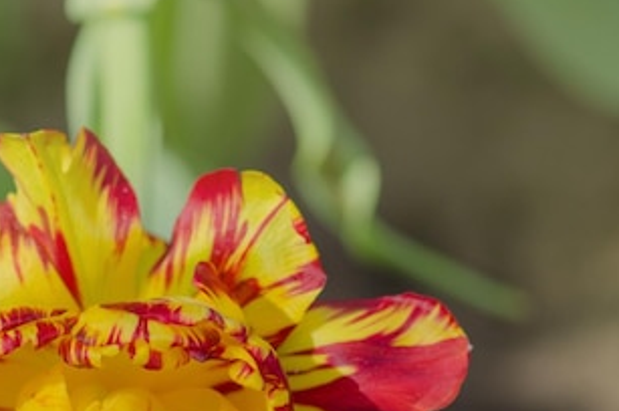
Camera distance of the point at (240,293)?
290 mm
Is the ruffled petal @ (374,369) less than 100 mm from the camera? Return a boolean.
False
What's the camera's distance to the point at (365,367)?
291 mm
What's the z-distance of the point at (47,168) from the camera?
289 mm
Camera-to-point at (321,317) range?
295 mm
Measure the straight-line distance from the ruffled petal @ (374,369) to the point at (240,293).
21 mm
